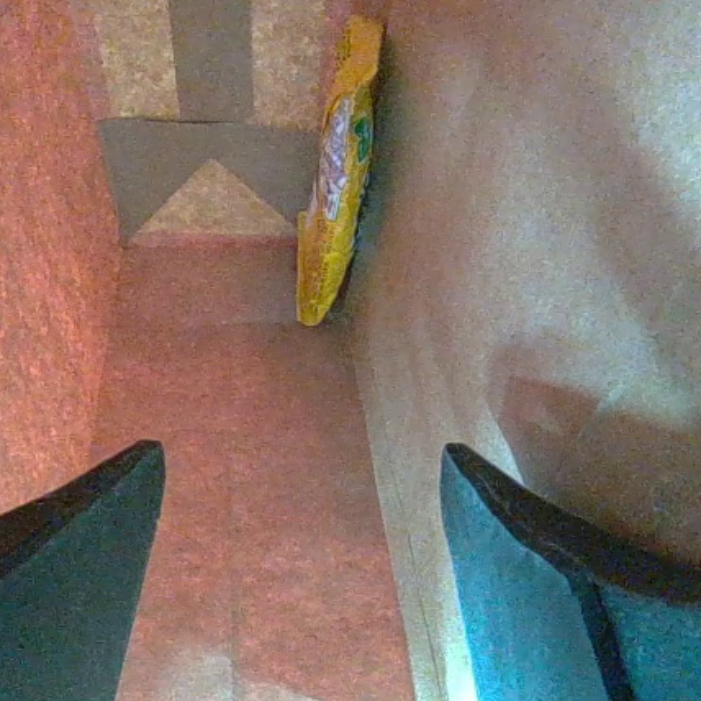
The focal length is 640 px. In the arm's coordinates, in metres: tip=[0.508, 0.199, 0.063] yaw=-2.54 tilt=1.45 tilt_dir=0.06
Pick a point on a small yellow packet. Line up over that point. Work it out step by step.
Small yellow packet: at (326, 226)
Going straight down, the gripper lands at: (300, 461)
Offset right in the image ≈ -0.122 m, ignoring height (the point only appears right of the landing spot because of the viewpoint)
Offset up in the image ≈ 0.041 m
Image right, in the arm's axes = (cos(yaw), sin(yaw)) = (cos(-2.54), sin(-2.54)) = (-0.824, -0.566)
Image up, in the arm's axes = (-sin(yaw), cos(yaw)) = (0.566, -0.824)
Move = offset right × image right + offset up × image up = -0.122 × (-0.824, -0.566) + 0.041 × (0.566, -0.824) = (0.124, 0.035) m
Goal = tip + move = (0.508, 0.199) + (0.124, 0.035) = (0.632, 0.234) m
Distance to move = √(0.124² + 0.035²) = 0.129 m
Lined up before the move (within 0.02 m)? 0.129 ≥ 0.02, so no
